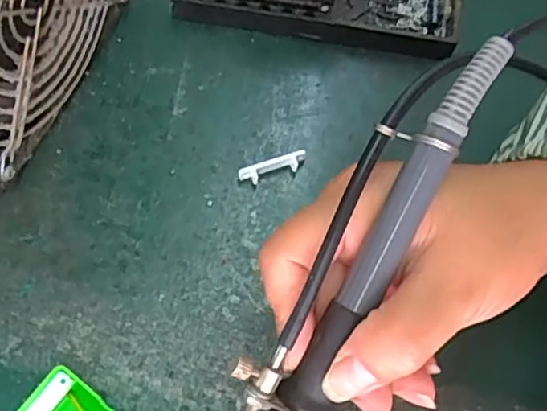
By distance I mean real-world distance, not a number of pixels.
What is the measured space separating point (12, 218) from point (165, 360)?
0.359 feet

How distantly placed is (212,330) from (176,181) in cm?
8.1

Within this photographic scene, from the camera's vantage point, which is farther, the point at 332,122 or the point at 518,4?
the point at 518,4

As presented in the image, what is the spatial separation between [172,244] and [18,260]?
0.078 meters

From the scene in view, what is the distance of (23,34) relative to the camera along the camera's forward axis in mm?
272

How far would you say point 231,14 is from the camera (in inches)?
13.97

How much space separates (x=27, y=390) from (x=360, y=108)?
8.91 inches

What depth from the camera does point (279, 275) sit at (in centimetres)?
20.7

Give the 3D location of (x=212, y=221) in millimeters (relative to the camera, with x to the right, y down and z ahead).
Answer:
(-32, 9, 319)

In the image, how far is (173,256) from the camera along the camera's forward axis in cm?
31.1

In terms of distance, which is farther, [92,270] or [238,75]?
[238,75]

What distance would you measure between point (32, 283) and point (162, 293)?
66 mm

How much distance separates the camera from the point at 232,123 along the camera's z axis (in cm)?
34.1

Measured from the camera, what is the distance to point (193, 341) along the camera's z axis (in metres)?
0.295

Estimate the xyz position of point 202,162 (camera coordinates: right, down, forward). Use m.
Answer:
(-0.039, -0.023, 0.330)

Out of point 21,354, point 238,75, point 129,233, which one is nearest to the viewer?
point 21,354

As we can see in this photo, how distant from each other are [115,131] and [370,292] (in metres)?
0.189

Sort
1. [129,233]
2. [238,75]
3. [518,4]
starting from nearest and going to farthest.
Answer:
[129,233] < [238,75] < [518,4]

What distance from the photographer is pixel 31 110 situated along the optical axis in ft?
0.994

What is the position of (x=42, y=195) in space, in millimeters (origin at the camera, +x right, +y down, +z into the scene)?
(-122, -5, 317)

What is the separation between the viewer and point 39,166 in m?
0.323

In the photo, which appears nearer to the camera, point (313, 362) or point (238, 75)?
point (313, 362)

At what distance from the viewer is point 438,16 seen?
362 millimetres
